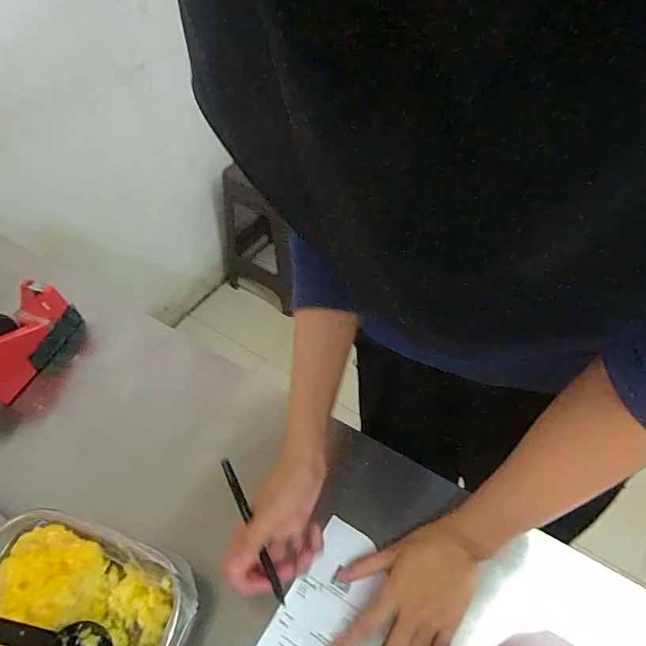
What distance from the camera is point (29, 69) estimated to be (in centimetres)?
100.4

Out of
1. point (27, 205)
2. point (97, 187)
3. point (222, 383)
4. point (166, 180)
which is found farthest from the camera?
point (222, 383)

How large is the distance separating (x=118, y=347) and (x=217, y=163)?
0.665 m

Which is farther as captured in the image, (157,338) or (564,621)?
(157,338)

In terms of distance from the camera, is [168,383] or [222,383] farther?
[222,383]

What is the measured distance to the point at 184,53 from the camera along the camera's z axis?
1203mm

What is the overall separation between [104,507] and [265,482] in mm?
1178

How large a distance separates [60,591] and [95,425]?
98.2 cm

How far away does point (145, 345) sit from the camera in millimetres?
1439

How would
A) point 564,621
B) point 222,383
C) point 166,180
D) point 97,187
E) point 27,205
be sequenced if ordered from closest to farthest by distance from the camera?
point 564,621 → point 27,205 → point 97,187 → point 166,180 → point 222,383

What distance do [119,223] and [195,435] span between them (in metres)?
0.775

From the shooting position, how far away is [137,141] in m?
1.240

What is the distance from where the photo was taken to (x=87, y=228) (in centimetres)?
119.2

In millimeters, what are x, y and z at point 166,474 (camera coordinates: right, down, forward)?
(-539, 518, 1490)

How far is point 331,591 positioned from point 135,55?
4.196 ft

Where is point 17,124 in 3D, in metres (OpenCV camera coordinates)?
(-0.690, -0.446, 0.996)

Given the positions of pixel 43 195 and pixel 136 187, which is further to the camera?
pixel 136 187

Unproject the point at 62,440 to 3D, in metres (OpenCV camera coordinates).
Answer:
(-0.723, 0.328, 1.195)

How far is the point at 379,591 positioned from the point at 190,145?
4.262 ft

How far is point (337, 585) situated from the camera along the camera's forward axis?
0.437 meters

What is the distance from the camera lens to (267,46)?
12.57 inches

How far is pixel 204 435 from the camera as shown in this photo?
1.618m

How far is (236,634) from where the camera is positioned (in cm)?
57.8
